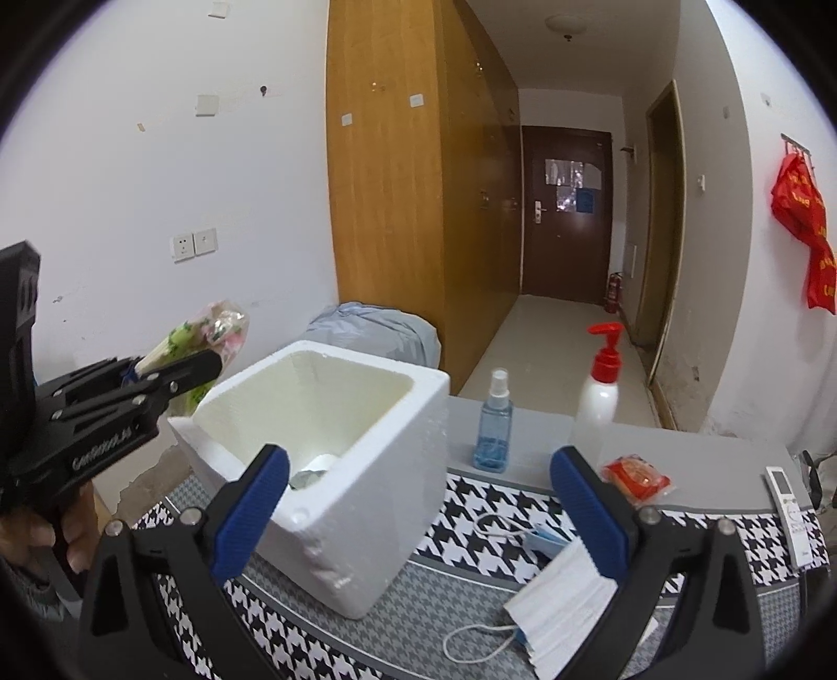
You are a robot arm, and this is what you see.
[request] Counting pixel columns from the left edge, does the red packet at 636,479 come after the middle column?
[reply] Yes
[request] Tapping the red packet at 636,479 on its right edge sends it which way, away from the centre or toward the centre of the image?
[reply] Toward the centre
